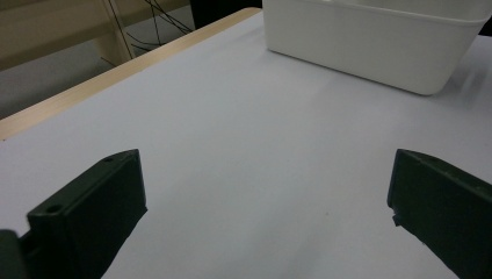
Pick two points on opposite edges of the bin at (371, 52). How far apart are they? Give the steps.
Actual size ≈ 25.9 cm
Edge pixels: (268, 47), (469, 47)
Size in the image = 469 − 268 = 201 px
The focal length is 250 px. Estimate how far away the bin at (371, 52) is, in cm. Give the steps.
Depth = focal length × actual size ÷ size in the image = 250 × 25.9 ÷ 201 = 32.2 cm
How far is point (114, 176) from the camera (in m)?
0.072
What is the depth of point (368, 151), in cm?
26.3
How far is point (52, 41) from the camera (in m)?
1.356
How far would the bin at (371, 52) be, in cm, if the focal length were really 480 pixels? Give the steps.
Depth = focal length × actual size ÷ size in the image = 480 × 25.9 ÷ 201 = 61.9 cm
